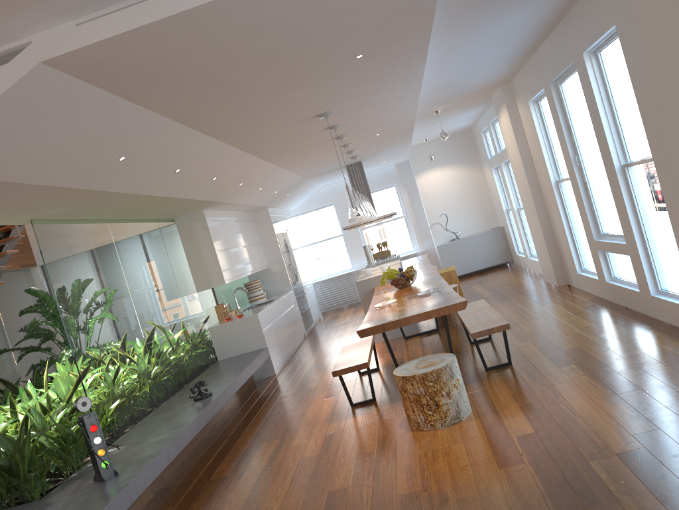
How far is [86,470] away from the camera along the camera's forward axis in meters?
4.20

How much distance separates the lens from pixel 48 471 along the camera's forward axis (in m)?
4.62

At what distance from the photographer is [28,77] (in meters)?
2.54

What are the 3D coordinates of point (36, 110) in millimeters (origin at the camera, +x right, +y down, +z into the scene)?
(-1448, -688, 2806)

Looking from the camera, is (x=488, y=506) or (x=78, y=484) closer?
(x=488, y=506)

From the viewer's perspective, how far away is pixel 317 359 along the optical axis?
763 cm

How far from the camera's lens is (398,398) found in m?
4.97

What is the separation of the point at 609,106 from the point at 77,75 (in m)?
4.14

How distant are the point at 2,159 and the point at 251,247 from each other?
6.24 metres

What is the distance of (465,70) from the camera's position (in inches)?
237

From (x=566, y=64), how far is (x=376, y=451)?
3839 millimetres

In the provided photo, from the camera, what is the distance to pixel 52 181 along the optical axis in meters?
3.61

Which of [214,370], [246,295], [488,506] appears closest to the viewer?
[488,506]

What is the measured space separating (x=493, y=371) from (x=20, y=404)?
4.67 metres

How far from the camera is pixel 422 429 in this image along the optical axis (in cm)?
405

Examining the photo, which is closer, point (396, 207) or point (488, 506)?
point (488, 506)

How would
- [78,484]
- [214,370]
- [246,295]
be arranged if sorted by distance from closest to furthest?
[78,484] → [214,370] → [246,295]

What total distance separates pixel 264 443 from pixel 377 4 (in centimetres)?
345

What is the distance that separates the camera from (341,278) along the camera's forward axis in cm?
1237

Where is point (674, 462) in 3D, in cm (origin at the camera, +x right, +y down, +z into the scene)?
(156, 96, 273)

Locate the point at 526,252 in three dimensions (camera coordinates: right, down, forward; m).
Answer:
(3.09, -0.04, 9.69)

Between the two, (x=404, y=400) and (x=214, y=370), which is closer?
(x=404, y=400)

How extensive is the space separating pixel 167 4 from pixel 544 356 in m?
3.94
